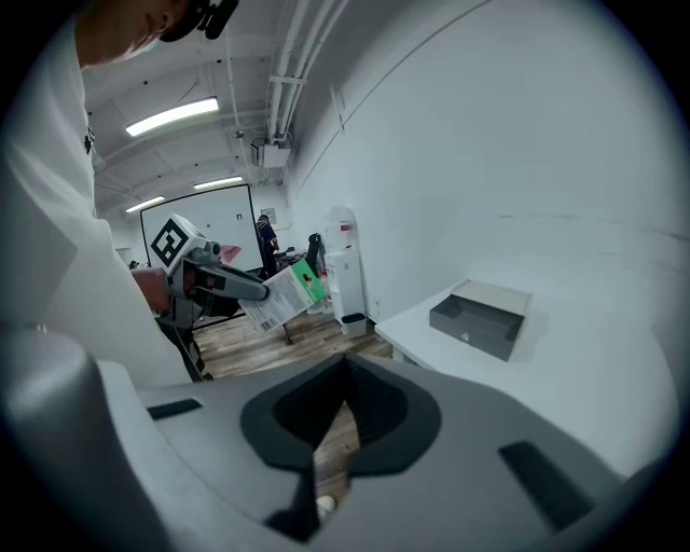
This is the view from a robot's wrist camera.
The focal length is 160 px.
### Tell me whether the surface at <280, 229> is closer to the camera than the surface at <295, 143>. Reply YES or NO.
NO.

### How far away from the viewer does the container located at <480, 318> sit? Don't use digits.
Forty centimetres.

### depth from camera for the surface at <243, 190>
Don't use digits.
One hundred thirty-six centimetres.

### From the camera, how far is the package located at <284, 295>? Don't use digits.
Twenty-four centimetres.

